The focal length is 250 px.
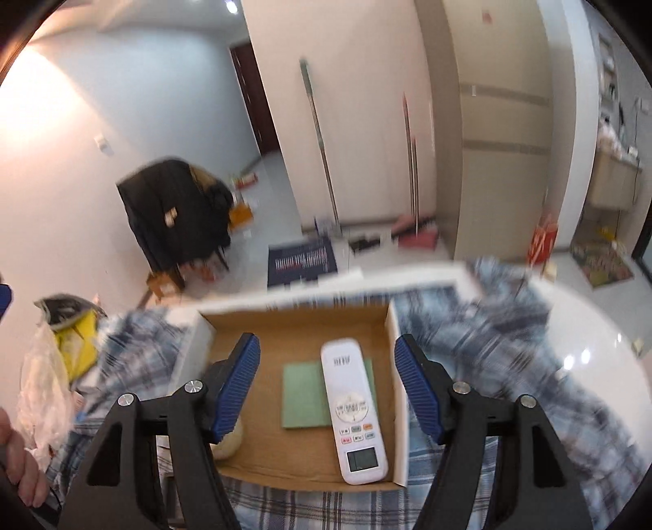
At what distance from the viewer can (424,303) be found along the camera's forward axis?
0.964ft

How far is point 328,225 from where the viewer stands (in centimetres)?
171.6

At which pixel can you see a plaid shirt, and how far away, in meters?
[509,347], 0.201 meters

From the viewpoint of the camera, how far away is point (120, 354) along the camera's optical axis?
310mm

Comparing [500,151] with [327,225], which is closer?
[500,151]

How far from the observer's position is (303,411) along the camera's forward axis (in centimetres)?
22.1

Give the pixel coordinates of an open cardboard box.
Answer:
(265,340)

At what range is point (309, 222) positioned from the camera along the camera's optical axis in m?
1.760

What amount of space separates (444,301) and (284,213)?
2.007 meters

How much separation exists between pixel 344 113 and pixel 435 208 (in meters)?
0.849

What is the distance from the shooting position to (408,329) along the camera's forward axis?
27.3 cm

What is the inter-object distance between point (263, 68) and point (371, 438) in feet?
5.347

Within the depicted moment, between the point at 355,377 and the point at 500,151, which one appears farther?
the point at 500,151

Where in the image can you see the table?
(591, 326)

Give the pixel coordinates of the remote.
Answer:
[355, 408]

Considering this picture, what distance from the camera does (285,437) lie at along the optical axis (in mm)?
210

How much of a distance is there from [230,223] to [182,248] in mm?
787

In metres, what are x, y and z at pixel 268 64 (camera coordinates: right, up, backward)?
(-0.323, 1.187, -1.035)

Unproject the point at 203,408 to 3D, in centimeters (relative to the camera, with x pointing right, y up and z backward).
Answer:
(-4.0, -4.5, -6.7)

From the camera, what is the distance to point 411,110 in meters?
1.148

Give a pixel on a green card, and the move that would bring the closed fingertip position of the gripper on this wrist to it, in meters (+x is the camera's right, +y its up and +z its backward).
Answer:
(306, 396), offset (-0.020, -0.089, -0.103)

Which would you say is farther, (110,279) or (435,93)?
(110,279)
